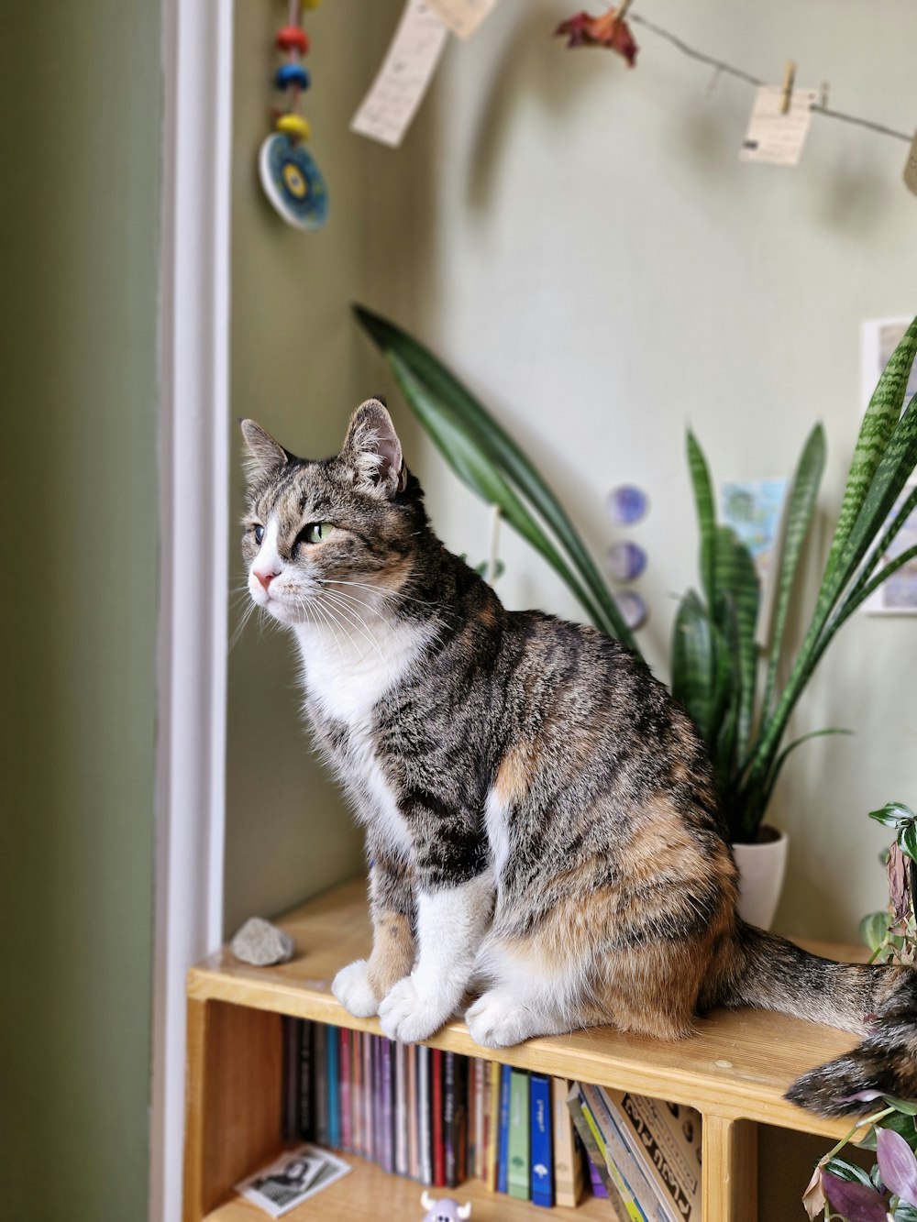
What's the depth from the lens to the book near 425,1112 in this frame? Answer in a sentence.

The camera is separated from the book near 425,1112 by 84.6 cm.

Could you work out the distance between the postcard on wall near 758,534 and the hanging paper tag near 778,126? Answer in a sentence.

The 3D distance between the postcard on wall near 758,534 and the hanging paper tag near 778,126 comes to 29.6 cm.

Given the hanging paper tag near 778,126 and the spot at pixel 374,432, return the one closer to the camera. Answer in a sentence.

Looking at the hanging paper tag near 778,126 and the spot at pixel 374,432, the camera sits closer to the spot at pixel 374,432.

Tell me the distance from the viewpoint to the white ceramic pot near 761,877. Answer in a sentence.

The camera depth at the white ceramic pot near 761,877 is 84.9 cm.

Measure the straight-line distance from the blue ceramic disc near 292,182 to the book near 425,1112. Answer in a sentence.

The distance from the blue ceramic disc near 292,182 to the book near 425,1112 is 66.0 cm.

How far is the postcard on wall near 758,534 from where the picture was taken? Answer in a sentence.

Looking through the camera, the postcard on wall near 758,534 is about 96.1 cm away.

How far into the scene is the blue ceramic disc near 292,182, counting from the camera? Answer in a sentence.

The blue ceramic disc near 292,182 is at a depth of 90.8 cm.

